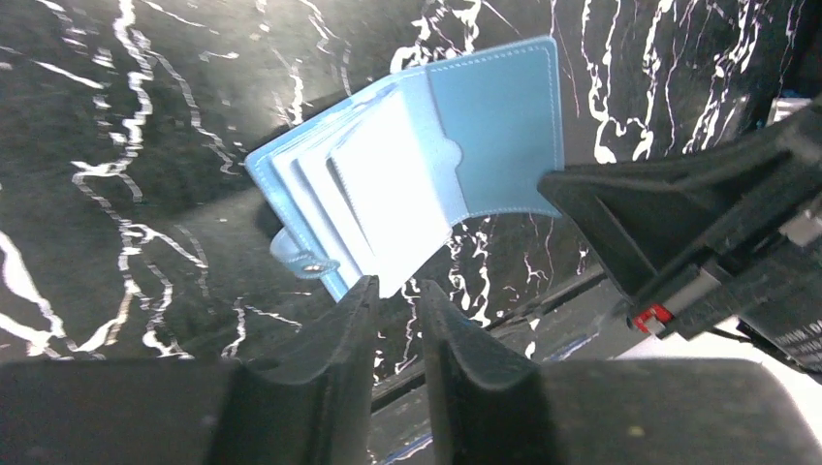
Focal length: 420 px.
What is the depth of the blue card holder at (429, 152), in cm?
21.2
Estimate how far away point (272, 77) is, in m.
0.185
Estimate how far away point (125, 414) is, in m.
0.031
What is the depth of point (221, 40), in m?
0.170
